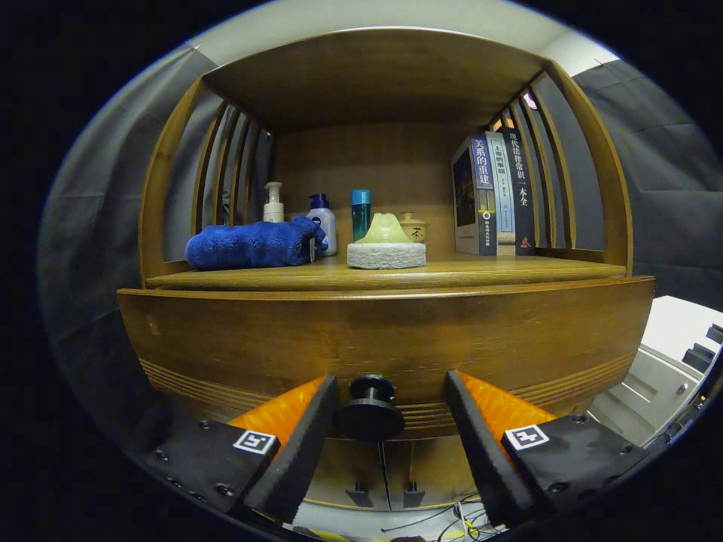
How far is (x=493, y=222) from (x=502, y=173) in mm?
106

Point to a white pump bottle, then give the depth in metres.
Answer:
(273,203), 0.522 metres

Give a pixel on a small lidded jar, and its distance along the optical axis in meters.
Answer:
[413,226], 0.467 meters

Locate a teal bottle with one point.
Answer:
(360,213)

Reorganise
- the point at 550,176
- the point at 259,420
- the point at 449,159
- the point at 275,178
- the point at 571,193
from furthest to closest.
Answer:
1. the point at 275,178
2. the point at 449,159
3. the point at 550,176
4. the point at 571,193
5. the point at 259,420

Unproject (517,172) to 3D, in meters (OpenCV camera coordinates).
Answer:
(0.265, -0.206, 0.337)

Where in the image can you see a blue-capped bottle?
(322, 220)

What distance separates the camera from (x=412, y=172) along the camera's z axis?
0.538m

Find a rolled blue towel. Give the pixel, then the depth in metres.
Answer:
[254, 244], 0.284 metres

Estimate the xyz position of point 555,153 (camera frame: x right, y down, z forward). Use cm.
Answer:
(29.1, -21.8, 25.0)

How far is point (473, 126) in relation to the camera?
1.609ft

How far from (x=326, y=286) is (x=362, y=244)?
2.87 inches

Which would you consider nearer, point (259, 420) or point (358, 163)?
point (259, 420)

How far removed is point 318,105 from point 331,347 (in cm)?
57.7

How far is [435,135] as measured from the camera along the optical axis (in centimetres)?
51.3

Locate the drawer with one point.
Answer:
[385,339]

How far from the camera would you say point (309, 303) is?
14.6 cm

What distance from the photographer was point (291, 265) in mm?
300

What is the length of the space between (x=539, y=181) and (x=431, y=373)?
404 mm

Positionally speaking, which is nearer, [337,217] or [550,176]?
[550,176]

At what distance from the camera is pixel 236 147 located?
404mm

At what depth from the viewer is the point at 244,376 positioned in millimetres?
156

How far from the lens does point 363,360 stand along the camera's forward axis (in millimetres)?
145
